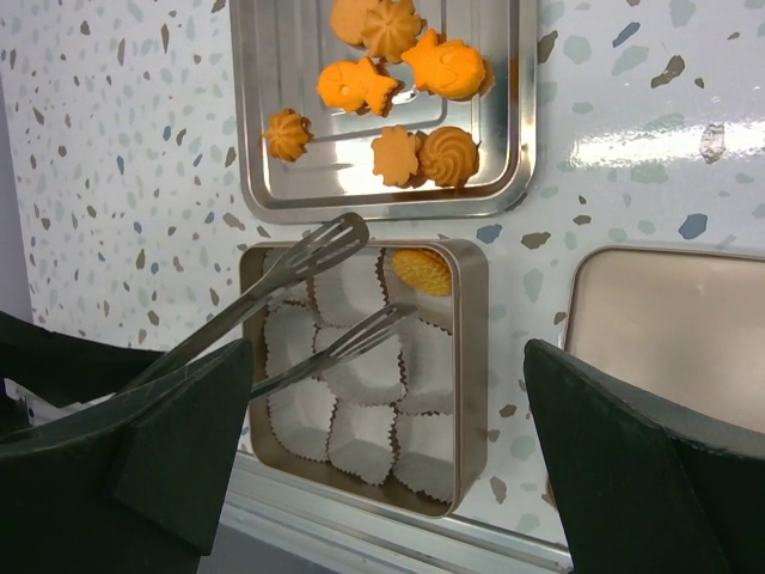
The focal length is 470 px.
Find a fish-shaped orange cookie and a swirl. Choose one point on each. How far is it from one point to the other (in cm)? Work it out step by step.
Fish-shaped orange cookie: at (349, 84), depth ~ 34.5 cm
Swirl: at (450, 154), depth ~ 31.7 cm
Offset across the image ~ 9.3 cm
Depth offset = 34.5 - 31.7 = 2.8 cm
Distance = sqrt(offset across the image**2 + depth offset**2) = sqrt(9.3**2 + 2.8**2) = 9.7 cm
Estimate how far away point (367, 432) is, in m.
0.395
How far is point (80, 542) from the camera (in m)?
0.068
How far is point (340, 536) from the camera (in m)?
0.428
